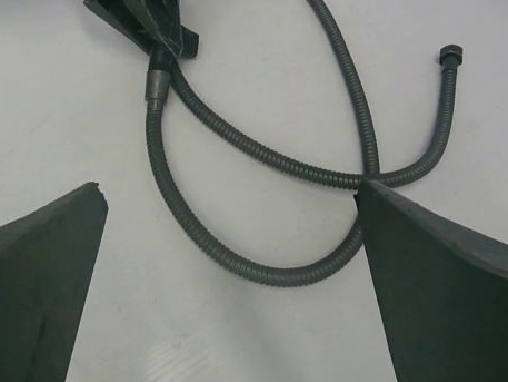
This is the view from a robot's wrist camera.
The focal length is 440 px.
<question>Please estimate how far the hose @ <166, 74> lies ahead of the gripper tips along its pointing axis. No need to be exact. Say it as you would aloud.</question>
<answer>Two hundred ten millimetres.</answer>
<question>Determine how far the end effector tips are from the dark cylindrical end fitting @ <450, 54>. No need to be exact. Say it as you would aloud.</question>
<answer>Three hundred ninety-one millimetres.</answer>
<question>What side-to-side motion aligns the claw with the hose @ <166, 74>? No need to be exact. Say it as you would aloud.</question>
<answer>Left: sixty-one millimetres.</answer>
